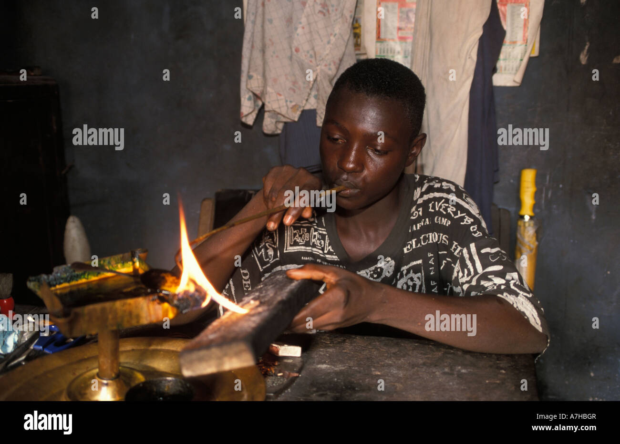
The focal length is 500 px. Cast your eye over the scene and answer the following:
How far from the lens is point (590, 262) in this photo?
3426mm

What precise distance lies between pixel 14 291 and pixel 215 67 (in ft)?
7.02

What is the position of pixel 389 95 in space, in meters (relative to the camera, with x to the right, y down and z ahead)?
(0.29, -0.46, 1.81)

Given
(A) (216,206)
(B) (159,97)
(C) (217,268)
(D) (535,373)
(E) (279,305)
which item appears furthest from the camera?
(B) (159,97)

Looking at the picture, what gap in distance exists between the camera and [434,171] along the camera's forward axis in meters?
2.98

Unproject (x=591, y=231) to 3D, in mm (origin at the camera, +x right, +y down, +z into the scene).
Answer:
(1909, 65, 3395)

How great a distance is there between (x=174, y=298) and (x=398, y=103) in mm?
1126

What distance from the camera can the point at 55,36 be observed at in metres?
3.78

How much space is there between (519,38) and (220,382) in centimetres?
294

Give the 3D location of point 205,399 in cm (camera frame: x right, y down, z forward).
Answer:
(-25, 44, 122)

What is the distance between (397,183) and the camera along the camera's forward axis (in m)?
2.18

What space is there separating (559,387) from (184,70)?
11.7 ft

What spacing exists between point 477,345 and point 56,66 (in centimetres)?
370

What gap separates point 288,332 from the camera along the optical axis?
1482 millimetres

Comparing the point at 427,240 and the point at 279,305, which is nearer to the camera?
the point at 279,305

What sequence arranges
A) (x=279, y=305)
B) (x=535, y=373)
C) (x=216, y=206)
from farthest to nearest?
(x=216, y=206) > (x=535, y=373) > (x=279, y=305)

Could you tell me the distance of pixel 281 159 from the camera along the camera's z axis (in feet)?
11.6

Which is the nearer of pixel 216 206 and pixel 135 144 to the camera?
pixel 216 206

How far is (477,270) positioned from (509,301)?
22cm

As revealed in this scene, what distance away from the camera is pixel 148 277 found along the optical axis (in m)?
1.16

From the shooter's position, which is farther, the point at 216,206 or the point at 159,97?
the point at 159,97

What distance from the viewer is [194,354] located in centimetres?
94

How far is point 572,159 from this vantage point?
333 cm
